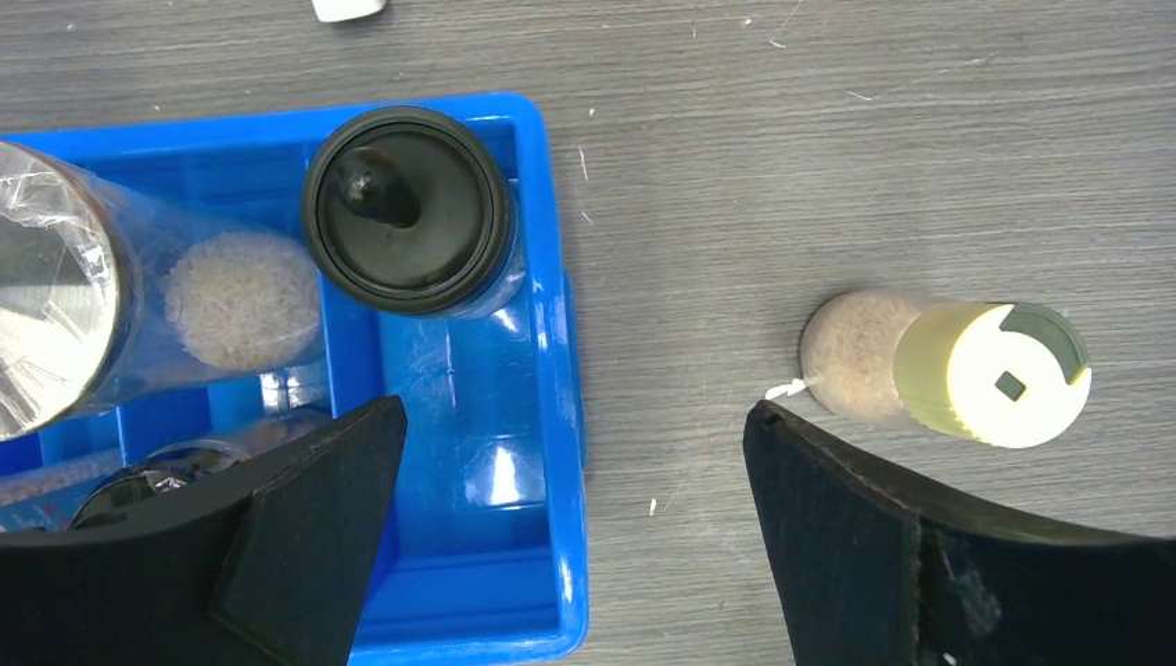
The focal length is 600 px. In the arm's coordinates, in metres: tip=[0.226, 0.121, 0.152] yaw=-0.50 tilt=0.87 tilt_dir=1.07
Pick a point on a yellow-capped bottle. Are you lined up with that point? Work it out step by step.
Yellow-capped bottle: pixel (992, 375)
Where the gripper would land if lowered straight down: (572, 391)
Gap right in the picture ≈ 0.133 m
Gap up in the picture ≈ 0.007 m
Picture right, in the arm's axes = (cos(yaw), sin(yaw)) = (cos(-0.50), sin(-0.50)) = (0.878, -0.479)
Picture up, in the arm's axes = (-sin(yaw), cos(yaw)) = (0.479, 0.878)
Move = gap right · picture right + gap up · picture up = 0.133 · (0.878, -0.479) + 0.007 · (0.479, 0.878) = (0.120, -0.058) m
New position = tip + move = (0.226, 0.121) + (0.120, -0.058) = (0.346, 0.063) m
Length of the move = √(0.120² + (-0.058)²) = 0.133 m
Lined up (within 0.02 m)? 0.133 ≥ 0.02, so no
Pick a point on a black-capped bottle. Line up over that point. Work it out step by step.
Black-capped bottle: pixel (407, 208)
Where the gripper would land if lowered straight down: (572, 391)
Gap right in the picture ≈ -0.042 m
Gap up in the picture ≈ 0.052 m
Picture right, in the arm's axes = (cos(yaw), sin(yaw)) = (cos(-0.50), sin(-0.50)) = (0.878, -0.479)
Picture up, in the arm's axes = (-sin(yaw), cos(yaw)) = (0.479, 0.878)
Move = gap right · picture right + gap up · picture up = -0.042 · (0.878, -0.479) + 0.052 · (0.479, 0.878) = (-0.012, 0.066) m
New position = tip + move = (0.226, 0.121) + (-0.012, 0.066) = (0.214, 0.187) m
Length of the move = √((-0.012)² + 0.066²) = 0.067 m
Lined up to begin with (within 0.02 m)? 0.067 ≥ 0.02, so no
